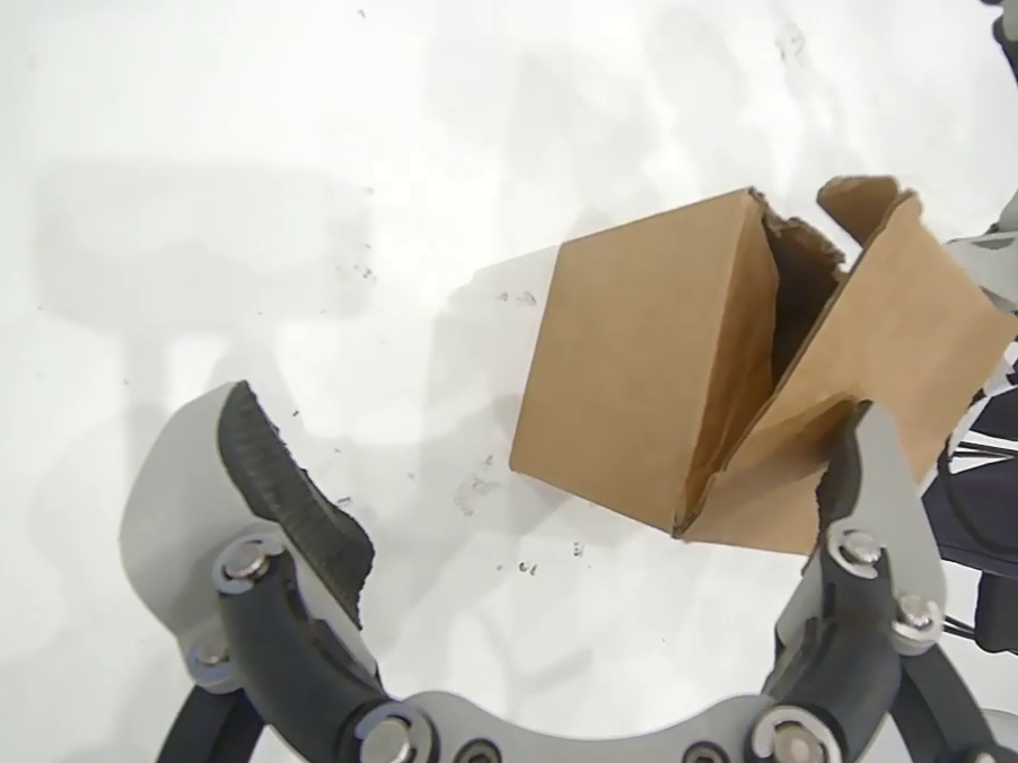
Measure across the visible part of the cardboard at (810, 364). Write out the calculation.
True span ~ 12.6 cm
Edges: (546, 301), (969, 402)
Span in pixels = sqrt((969 - 546)**2 + (402 - 301)**2) = 435 px
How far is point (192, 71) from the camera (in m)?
0.124
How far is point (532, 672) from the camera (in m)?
0.189
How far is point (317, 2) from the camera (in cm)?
13.8
